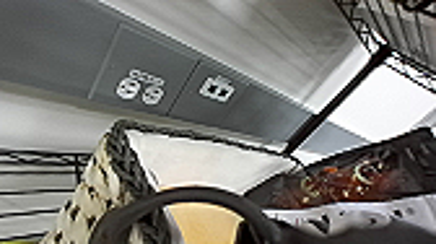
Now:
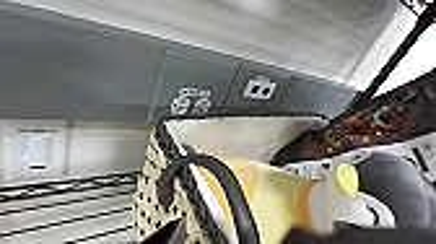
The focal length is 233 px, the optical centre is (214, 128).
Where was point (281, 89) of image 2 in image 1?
[239, 95]
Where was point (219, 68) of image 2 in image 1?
[176, 58]
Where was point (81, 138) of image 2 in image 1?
[3, 102]
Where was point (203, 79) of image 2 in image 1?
[158, 65]
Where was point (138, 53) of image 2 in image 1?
[86, 18]
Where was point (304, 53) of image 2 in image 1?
[268, 65]
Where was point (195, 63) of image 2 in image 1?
[151, 46]
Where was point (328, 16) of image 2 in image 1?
[294, 35]
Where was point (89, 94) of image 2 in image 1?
[18, 51]
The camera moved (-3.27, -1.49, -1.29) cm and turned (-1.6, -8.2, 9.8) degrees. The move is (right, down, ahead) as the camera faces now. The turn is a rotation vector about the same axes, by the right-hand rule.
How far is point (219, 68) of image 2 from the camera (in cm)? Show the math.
In image 1: (176, 58)
Lens distortion: small
Without the rotation = (176, 58) rotated by (1.6, 8.2, -9.8) degrees = (198, 57)
Parallax in x = 198 − 219 = -21 px
Pixels from centre = 198 − 214 = -16 px
Depth = (focal length × move right − pixels from centre × move ahead) ÷ parallax = (233 × (-3.27) − (-16) × (-1.29)) ÷ (-21) = (-761.91 − 20.64) ÷ (-21) = -782.55 ÷ (-21) = 37.3 cm
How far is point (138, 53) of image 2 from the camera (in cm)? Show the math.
In image 1: (86, 18)
Lens distortion: small
Without the rotation = (86, 18) rotated by (1.6, 8.2, -9.8) degrees = (109, 37)
Parallax in x = 109 − 138 = -29 px
Pixels from centre = 109 − 214 = -105 px
Depth = (focal length × move right − pixels from centre × move ahead) ÷ parallax = (233 × (-3.27) − (-105) × (-1.29)) ÷ (-29) = (-761.91 − 135.45) ÷ (-29) = -897.36 ÷ (-29) = 30.9 cm
